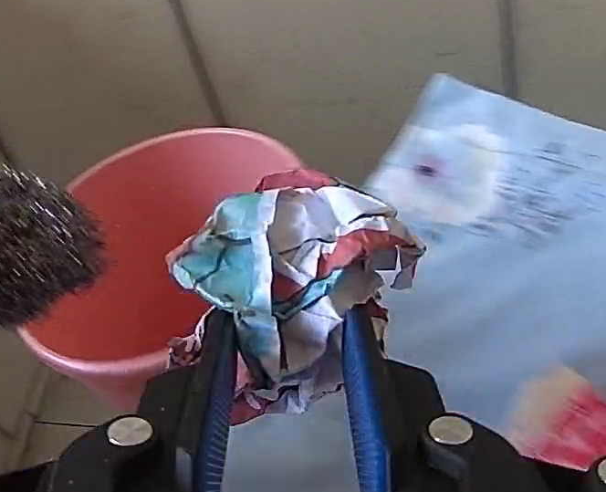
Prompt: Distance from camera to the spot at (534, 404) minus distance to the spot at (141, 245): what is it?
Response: -280mm.

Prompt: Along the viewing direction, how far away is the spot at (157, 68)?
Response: 697mm.

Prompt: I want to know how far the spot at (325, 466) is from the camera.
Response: 236mm.

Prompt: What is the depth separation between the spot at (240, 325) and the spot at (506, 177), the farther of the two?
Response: 199mm.

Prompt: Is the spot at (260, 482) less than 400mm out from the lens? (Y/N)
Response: Y.

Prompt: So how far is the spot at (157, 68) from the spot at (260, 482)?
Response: 597mm.

